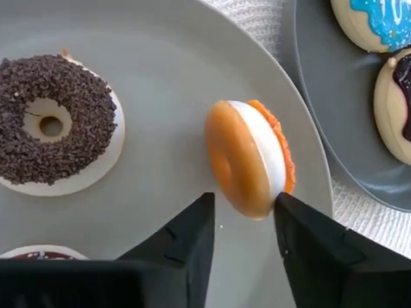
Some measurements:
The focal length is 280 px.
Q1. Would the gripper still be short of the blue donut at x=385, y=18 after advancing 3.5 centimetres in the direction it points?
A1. Yes.

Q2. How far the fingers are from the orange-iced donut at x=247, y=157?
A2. Roughly 2.1 centimetres.

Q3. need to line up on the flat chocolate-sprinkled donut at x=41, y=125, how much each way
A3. Left by 6.8 centimetres, then up by 3.3 centimetres.

